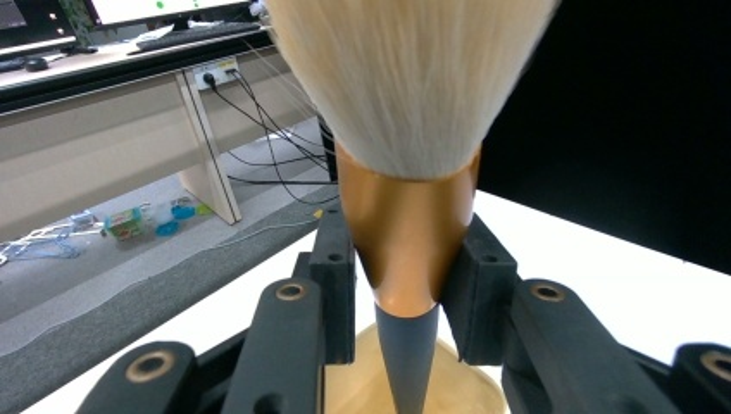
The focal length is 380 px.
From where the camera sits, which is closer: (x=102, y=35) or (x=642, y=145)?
(x=642, y=145)

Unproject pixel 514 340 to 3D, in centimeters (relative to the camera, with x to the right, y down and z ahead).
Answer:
(2.9, 2.6, 7.3)

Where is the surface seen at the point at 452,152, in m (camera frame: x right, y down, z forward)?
(0.015, -0.010, 0.066)

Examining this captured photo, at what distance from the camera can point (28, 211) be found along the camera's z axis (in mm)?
1150

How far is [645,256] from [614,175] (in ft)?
1.553

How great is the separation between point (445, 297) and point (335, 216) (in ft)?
0.122

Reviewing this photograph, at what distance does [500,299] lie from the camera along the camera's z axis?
7.8 cm

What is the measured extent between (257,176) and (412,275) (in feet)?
6.620

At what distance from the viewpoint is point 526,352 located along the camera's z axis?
2.68 inches

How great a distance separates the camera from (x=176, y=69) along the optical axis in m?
0.860

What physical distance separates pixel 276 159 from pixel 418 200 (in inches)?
84.86

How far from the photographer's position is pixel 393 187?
69 millimetres

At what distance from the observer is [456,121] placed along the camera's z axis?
0.202ft

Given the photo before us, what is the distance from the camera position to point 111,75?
767mm

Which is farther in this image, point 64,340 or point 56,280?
point 56,280

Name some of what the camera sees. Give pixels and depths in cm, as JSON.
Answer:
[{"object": "cup", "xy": [469, 392], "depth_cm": 18.0}, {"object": "copper ferrule", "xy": [406, 228], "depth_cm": 7.5}]

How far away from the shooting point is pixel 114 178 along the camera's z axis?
50.58 inches

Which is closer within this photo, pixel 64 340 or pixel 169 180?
pixel 64 340
